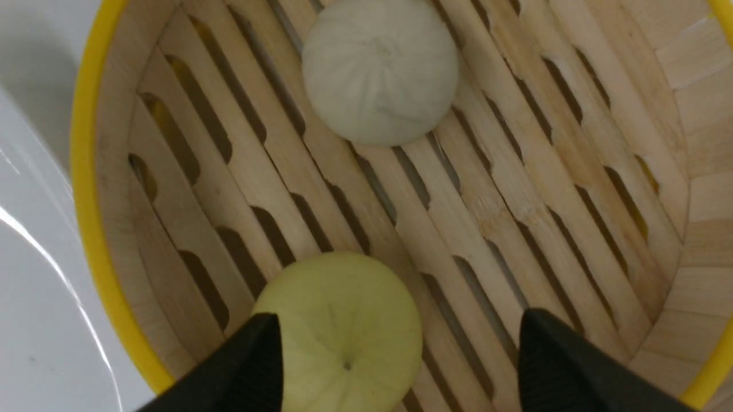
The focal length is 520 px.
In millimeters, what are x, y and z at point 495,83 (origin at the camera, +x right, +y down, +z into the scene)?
(47, -53, 208)

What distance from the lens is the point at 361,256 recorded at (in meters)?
0.171

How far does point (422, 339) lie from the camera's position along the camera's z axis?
0.176 metres

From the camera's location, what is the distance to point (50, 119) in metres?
0.198

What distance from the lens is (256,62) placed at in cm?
19.2

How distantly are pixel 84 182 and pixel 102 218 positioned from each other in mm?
11

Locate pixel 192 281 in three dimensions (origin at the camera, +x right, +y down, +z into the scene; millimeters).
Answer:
(-65, 23, 182)

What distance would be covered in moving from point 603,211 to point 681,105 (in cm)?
4.9

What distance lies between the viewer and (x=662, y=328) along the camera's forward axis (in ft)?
0.624

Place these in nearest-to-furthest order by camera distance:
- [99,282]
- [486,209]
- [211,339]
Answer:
[99,282], [211,339], [486,209]

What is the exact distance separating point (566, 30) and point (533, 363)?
157 mm

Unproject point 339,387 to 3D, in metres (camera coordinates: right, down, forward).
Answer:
(-0.011, 0.053, 0.159)

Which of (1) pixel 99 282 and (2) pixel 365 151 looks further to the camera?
(2) pixel 365 151

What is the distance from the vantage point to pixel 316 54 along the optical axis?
0.171 meters

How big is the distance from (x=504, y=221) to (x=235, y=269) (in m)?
0.103

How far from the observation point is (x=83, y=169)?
0.151 meters

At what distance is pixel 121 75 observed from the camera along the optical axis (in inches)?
6.47

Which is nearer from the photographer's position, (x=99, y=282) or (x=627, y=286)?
(x=99, y=282)

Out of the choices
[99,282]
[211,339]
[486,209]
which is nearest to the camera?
[99,282]

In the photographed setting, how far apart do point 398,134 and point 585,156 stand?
84 millimetres

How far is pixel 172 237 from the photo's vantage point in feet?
0.595

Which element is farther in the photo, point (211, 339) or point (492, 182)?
point (492, 182)

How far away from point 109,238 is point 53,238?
0.061m
